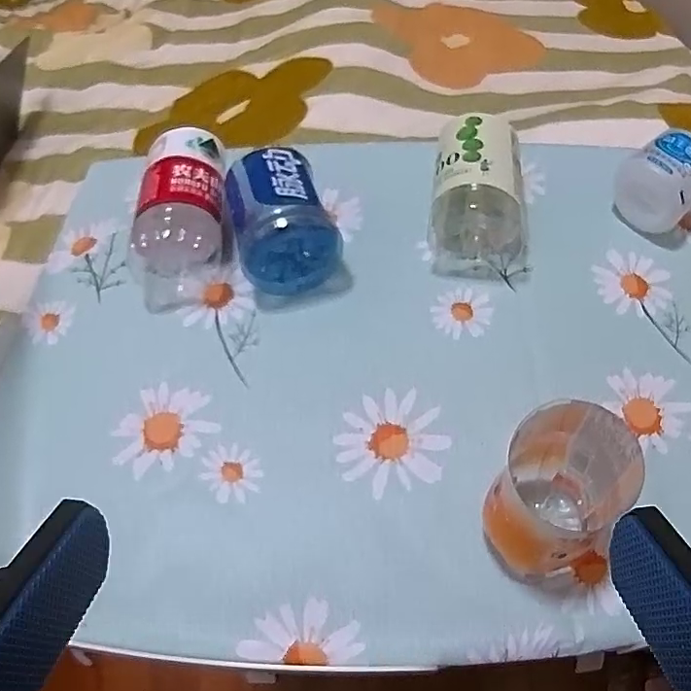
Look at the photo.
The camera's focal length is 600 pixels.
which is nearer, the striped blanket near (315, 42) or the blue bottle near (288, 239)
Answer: I'd say the blue bottle.
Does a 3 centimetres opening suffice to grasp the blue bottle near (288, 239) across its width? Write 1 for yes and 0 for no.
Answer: 0
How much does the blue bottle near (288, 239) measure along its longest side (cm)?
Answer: 10.0 centimetres.
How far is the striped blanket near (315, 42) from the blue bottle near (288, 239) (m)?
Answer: roughly 0.664 metres
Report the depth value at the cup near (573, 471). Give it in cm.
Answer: The cup near (573, 471) sits about 29.4 centimetres away.
